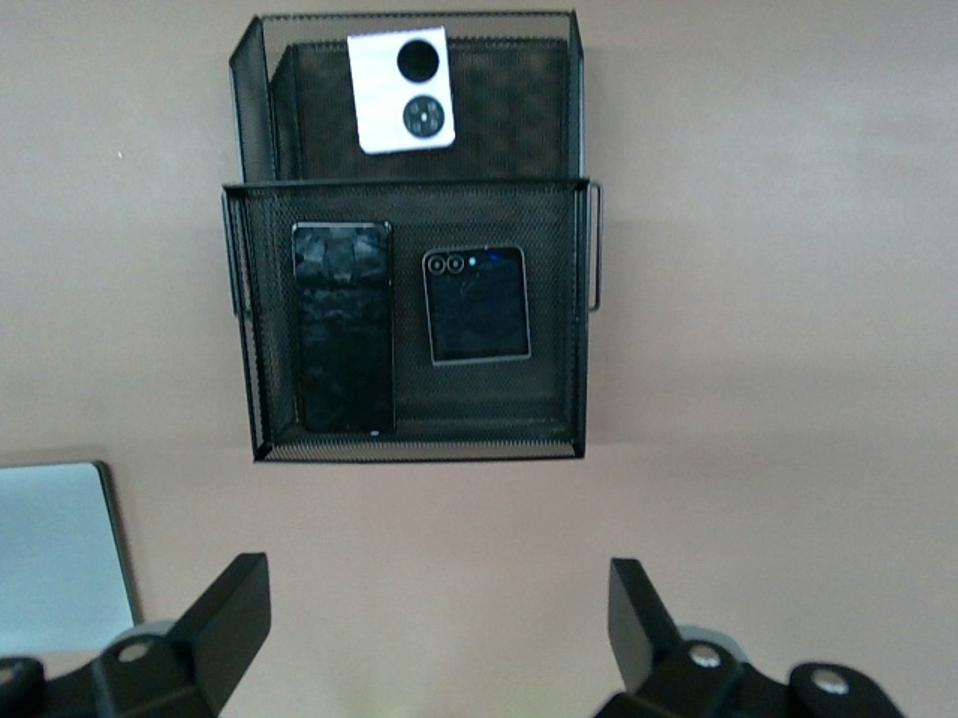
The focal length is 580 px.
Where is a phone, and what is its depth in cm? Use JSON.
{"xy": [340, 258], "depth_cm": 40.9}
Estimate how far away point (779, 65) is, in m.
0.509
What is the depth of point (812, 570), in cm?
60.6
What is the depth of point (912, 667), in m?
0.628
